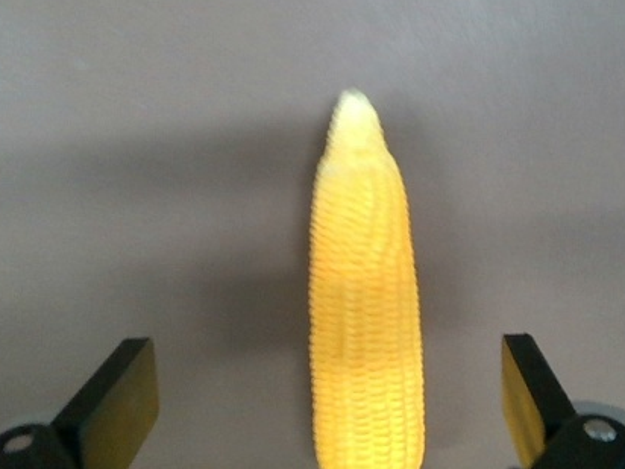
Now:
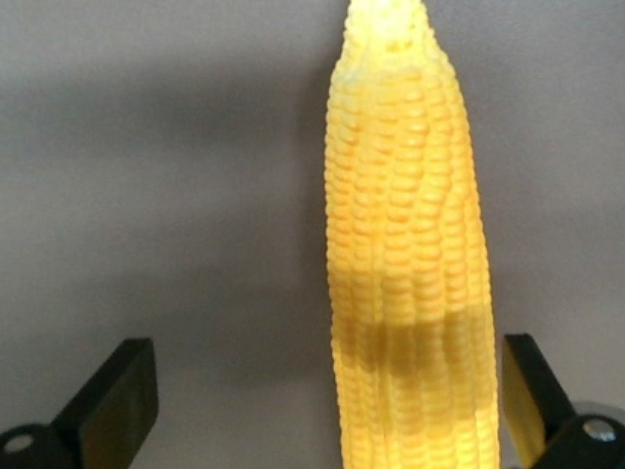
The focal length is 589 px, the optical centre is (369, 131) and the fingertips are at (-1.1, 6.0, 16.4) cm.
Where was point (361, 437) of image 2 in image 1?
[327, 413]
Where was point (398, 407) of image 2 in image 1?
[352, 391]
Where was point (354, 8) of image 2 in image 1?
[333, 125]
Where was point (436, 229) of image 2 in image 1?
[380, 270]
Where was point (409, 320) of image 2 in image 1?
[361, 330]
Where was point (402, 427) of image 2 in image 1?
[355, 404]
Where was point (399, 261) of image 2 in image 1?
[356, 290]
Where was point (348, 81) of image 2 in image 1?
[327, 171]
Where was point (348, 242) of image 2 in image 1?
[324, 276]
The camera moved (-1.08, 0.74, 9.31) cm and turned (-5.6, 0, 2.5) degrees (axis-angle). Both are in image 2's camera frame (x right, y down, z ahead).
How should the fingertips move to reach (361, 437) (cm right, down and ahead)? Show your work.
In image 1: (327, 413)
Lens distortion: small
Corrected for the turn = (327, 413) rotated by (5.6, 0, -2.5) degrees = (339, 347)
Parallax in y = 347 - 437 = -90 px
Pixels from centre = 347 - 131 = 216 px
Depth = (focal length × move down - pixels from centre × move ahead) / parallax = (589 × 0.74 - 216 × 9.31) / (-90) = (435.86 - 2010.96) / (-90) = -1575.1 / (-90) = 17.5 cm
Right of the camera = (x - centre x) × depth / focal length = (361 - 369) × 17.5 / 589 = -0.2 cm
Down from the camera = (y - centre y) × depth / focal length = (437 - 131) × 17.5 / 589 = 9.1 cm
From the fingertips = (right, down, depth) - fingertips = (-0.2, 9.1, 17.5) - (-1.1, 6.0, 16.4) = (0.9, 3.1, 1.1) cm
Would closing now pinch that exact spot? no
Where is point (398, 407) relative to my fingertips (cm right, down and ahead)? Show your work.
In image 1: (352, 391)
Lens distortion: small
Corrected for the turn = (352, 391) rotated by (5.6, 0, -2.5) degrees = (362, 325)
Parallax in y = 325 - 407 = -82 px
Pixels from centre = 325 - 131 = 194 px
Depth = (focal length × move down - pixels from centre × move ahead) / parallax = (589 × 0.74 - 194 × 9.31) / (-82) = (435.86 - 1806.14) / (-82) = -1370.28 / (-82) = 16.7 cm
Right of the camera = (x - centre x) × depth / focal length = (398 - 369) × 16.7 / 589 = 0.8 cm
Down from the camera = (y - centre y) × depth / focal length = (407 - 131) × 16.7 / 589 = 7.8 cm
From the fingertips = (right, down, depth) - fingertips = (0.8, 7.8, 16.7) - (-1.1, 6.0, 16.4) = (1.9, 1.8, 0.3) cm
Would closing now pinch that exact spot? no
